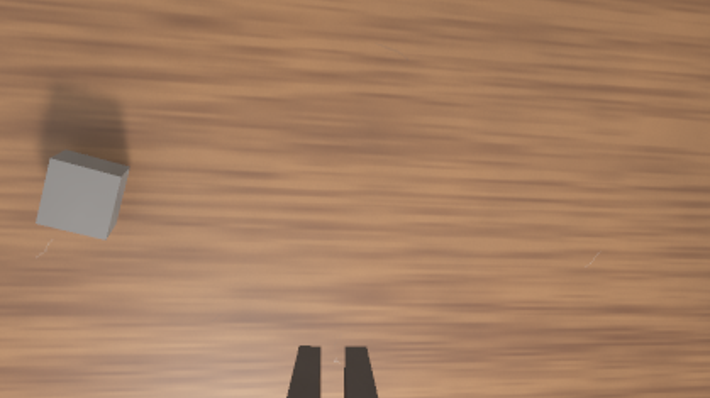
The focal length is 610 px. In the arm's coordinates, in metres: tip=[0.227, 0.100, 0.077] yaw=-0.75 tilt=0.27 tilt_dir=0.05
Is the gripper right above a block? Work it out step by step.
Block: at (82, 193)
Spot straight below the gripper: (275, 233)
Gap right in the picture ≈ -0.069 m
Gap up in the picture ≈ 0.024 m
Picture right, in the arm's axes = (cos(yaw), sin(yaw)) = (cos(-0.75), sin(-0.75)) = (0.732, -0.682)
Picture up, in the arm's axes = (-sin(yaw), cos(yaw)) = (0.682, 0.732)
Move = gap right × picture right + gap up × picture up = -0.069 × (0.732, -0.682) + 0.024 × (0.682, 0.732) = (-0.034, 0.065) m
Target = tip + move = (0.227, 0.100) + (-0.034, 0.065) = (0.193, 0.165) m
Length of the move = √((-0.034)² + 0.065²) = 0.073 m
Lined up (within 0.02 m)? 0.073 ≥ 0.02, so no
